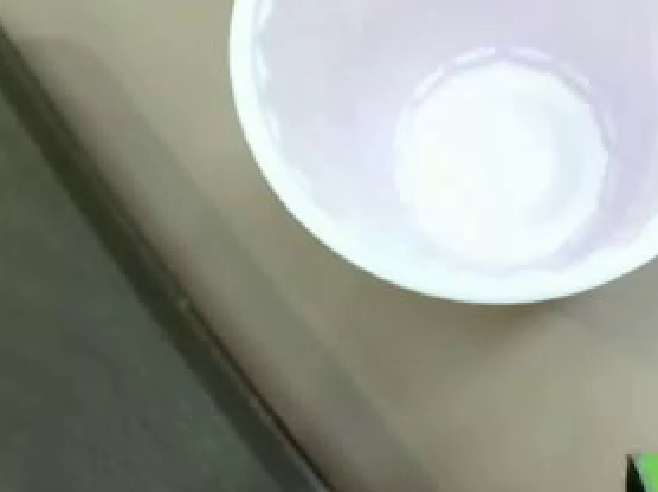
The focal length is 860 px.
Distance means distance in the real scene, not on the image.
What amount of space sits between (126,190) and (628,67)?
153 millimetres

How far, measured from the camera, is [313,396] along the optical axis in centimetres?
24.3

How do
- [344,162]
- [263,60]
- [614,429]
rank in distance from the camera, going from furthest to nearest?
[614,429] > [344,162] > [263,60]

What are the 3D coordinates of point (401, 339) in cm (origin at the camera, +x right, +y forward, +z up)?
(2.0, 24.1, -2.7)

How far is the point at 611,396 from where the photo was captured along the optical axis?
22.8cm

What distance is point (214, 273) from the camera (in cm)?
25.3

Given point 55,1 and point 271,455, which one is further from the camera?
point 55,1

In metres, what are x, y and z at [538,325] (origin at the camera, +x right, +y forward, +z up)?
(0.058, 0.234, -0.023)

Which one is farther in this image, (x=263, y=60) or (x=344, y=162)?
(x=344, y=162)

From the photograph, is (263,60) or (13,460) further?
(13,460)

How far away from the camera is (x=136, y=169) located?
263 millimetres

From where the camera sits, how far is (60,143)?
246 mm

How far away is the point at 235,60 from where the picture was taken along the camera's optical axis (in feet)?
0.491

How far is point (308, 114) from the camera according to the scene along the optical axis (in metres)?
0.175

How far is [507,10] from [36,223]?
0.160 metres

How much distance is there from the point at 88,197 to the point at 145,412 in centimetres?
6.8

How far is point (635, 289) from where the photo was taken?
230 millimetres

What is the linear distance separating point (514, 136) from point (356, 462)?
10.3cm

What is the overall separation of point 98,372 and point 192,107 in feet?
0.285

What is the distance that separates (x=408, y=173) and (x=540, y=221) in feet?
0.132

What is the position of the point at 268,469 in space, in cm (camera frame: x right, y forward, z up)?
(-1.7, 24.1, -6.4)

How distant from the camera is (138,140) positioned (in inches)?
10.38

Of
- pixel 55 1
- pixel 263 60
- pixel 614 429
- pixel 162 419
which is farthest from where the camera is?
pixel 55 1
